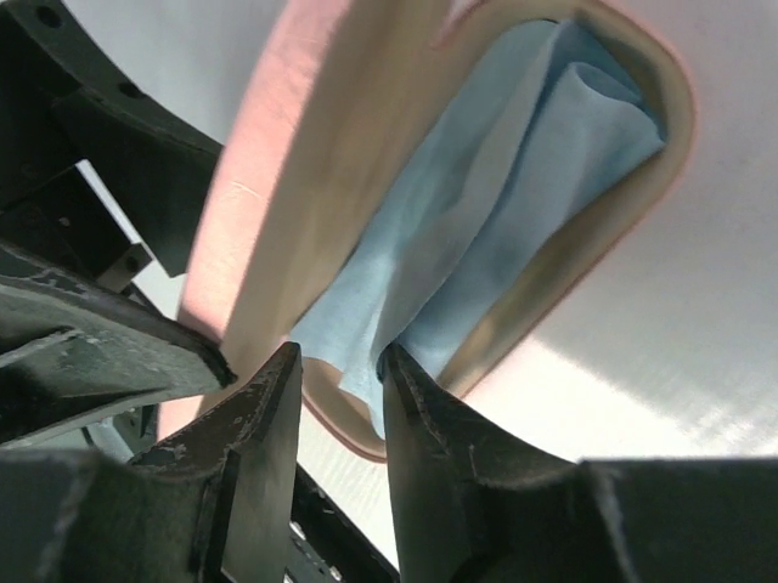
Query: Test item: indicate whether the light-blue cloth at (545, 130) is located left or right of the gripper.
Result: right
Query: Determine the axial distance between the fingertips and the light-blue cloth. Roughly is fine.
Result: 2 centimetres
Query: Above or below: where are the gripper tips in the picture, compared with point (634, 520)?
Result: above
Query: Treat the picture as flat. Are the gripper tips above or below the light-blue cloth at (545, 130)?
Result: below
